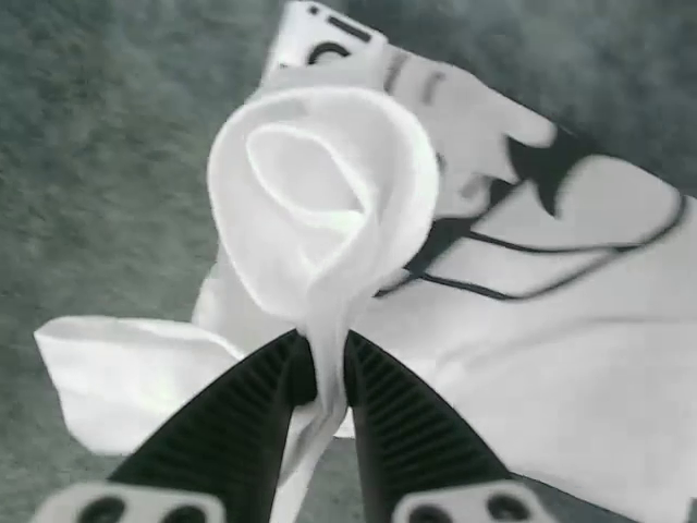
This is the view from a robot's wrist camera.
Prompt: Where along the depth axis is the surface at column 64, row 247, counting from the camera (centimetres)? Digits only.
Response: 17.9

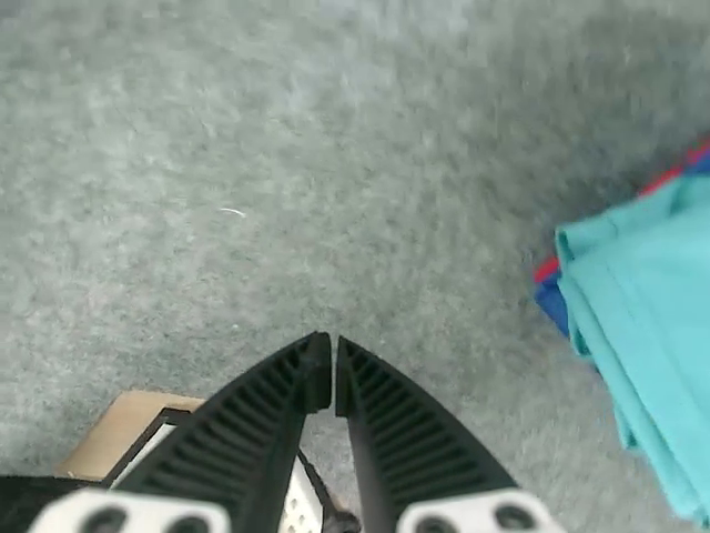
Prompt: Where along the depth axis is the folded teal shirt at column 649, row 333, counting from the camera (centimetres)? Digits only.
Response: 18.5

